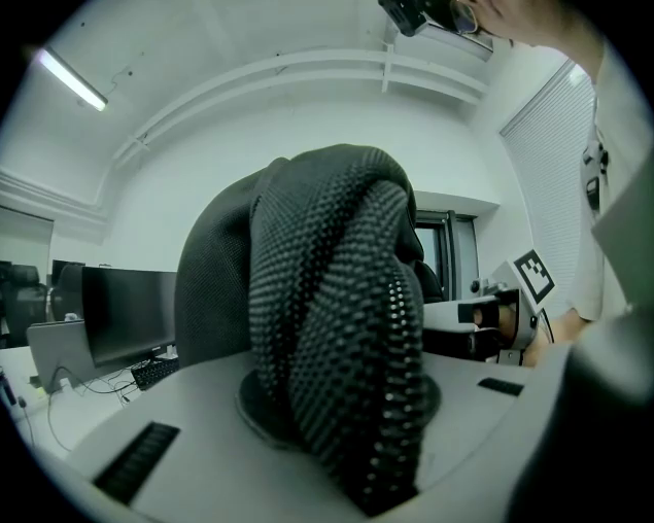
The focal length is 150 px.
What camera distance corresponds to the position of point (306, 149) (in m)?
1.03

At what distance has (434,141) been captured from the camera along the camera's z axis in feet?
3.18

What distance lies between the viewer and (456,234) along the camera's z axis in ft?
3.58

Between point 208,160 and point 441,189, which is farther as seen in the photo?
point 208,160

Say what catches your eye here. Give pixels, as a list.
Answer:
- backpack (337, 337)

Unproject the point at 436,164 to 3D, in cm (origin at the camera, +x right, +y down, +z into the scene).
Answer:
(84.9, -76.2, 94.2)

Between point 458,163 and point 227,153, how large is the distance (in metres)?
2.02

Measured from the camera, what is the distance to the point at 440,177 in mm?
928

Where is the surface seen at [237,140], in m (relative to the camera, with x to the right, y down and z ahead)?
(-0.833, -1.118, 1.107)

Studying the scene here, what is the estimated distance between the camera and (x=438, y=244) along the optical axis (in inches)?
48.01

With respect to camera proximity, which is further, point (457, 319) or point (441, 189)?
point (441, 189)

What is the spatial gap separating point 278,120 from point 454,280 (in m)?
2.08

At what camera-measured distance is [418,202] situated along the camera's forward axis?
1.05m

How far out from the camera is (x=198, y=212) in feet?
3.44

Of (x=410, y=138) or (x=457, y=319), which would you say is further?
(x=410, y=138)

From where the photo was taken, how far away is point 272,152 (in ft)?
3.44

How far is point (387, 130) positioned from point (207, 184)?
159.0cm

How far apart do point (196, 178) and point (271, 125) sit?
2.791 feet
